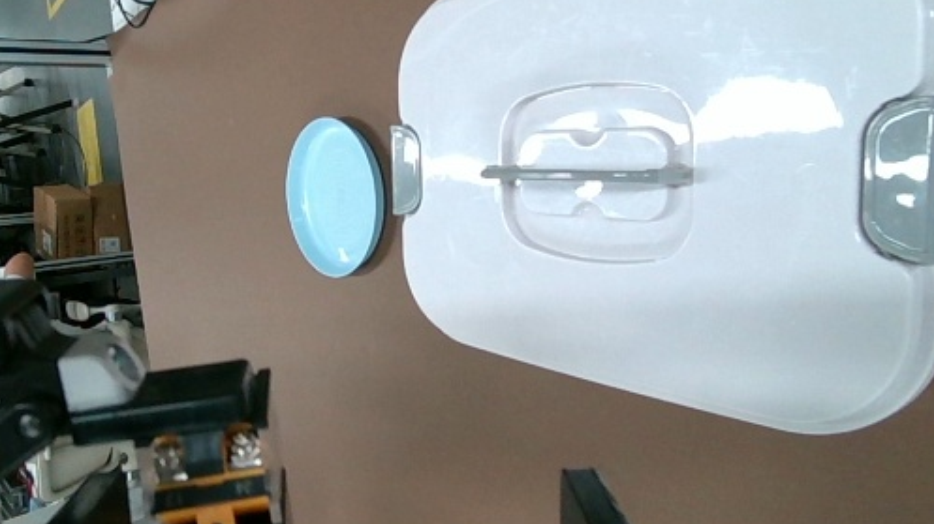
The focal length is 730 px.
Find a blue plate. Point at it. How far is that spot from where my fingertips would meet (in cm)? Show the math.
Where the fingertips would meet: pixel (345, 481), depth ≈ 16.4 cm
Blue plate: pixel (333, 184), depth ≈ 82.8 cm
Forward = object depth − fingertip depth = 82.8 − 16.4 = 66.4 cm
Right of the fingertips ≈ -5.7 cm
Down from the fingertips ≈ -9.6 cm
Total distance = √(forward² + right² + down²) = √(66.4² + (-5.7)² + (-9.6)²) = 67.3 cm
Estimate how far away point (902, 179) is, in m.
0.283
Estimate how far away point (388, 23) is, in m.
0.750
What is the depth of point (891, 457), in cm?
43.0
